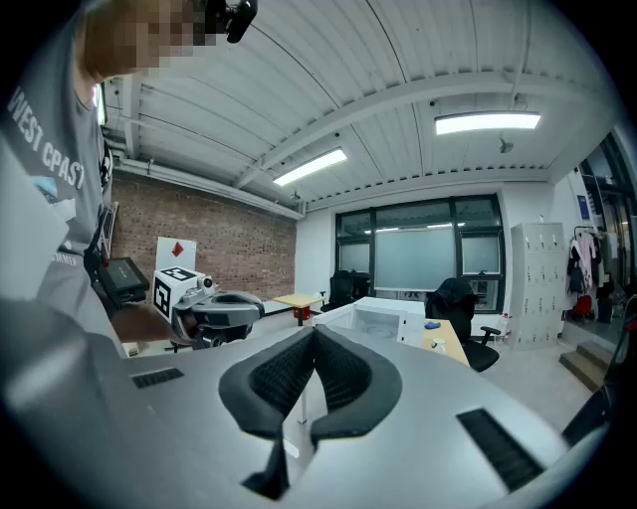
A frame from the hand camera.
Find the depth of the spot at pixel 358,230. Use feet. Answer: 11.8 ft.
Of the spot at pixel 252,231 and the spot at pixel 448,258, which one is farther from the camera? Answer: The spot at pixel 252,231.
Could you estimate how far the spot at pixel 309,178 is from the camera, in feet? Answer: 9.0 ft.
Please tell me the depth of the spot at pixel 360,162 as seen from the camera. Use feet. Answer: 7.2 ft.
